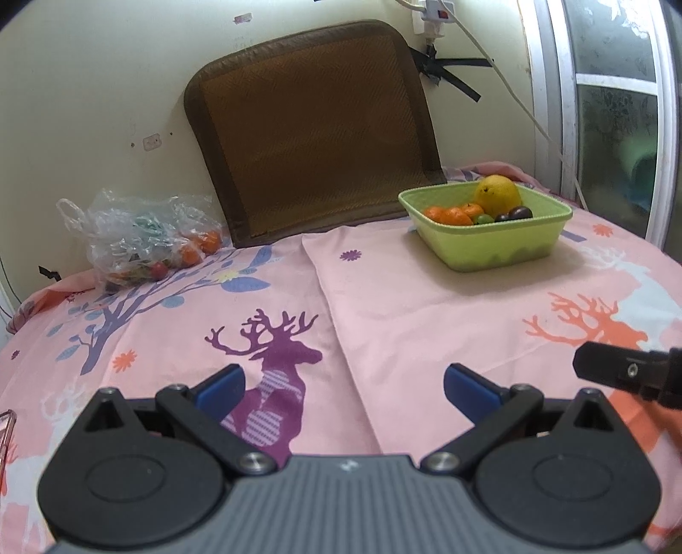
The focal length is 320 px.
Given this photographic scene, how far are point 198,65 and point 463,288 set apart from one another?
0.502 m

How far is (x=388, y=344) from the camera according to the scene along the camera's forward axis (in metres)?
0.226

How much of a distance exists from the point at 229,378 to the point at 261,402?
89mm

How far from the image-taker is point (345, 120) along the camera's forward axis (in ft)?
1.480

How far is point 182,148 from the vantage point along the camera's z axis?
1.409 ft

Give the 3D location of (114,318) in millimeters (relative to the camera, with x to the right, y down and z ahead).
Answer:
(-308, 34, 333)

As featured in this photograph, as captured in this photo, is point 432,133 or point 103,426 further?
point 432,133

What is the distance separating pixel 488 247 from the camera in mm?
270

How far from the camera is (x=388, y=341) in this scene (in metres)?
0.229

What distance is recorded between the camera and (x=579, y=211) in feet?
1.281

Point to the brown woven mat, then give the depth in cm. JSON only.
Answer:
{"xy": [316, 128], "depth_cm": 44.9}

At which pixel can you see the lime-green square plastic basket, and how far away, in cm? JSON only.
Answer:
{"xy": [490, 249], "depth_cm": 27.3}

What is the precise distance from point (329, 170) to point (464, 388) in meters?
0.447

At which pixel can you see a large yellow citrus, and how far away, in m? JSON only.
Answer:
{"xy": [498, 195], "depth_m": 0.343}

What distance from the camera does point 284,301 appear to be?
11.80 inches

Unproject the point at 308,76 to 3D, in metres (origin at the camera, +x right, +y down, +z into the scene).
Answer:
(-0.063, -0.332, 0.404)

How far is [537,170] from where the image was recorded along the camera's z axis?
572mm

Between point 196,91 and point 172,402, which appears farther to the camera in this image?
point 196,91

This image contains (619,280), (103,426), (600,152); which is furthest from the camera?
(600,152)

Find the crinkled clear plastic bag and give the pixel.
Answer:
[141,239]

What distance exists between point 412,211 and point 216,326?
0.746ft
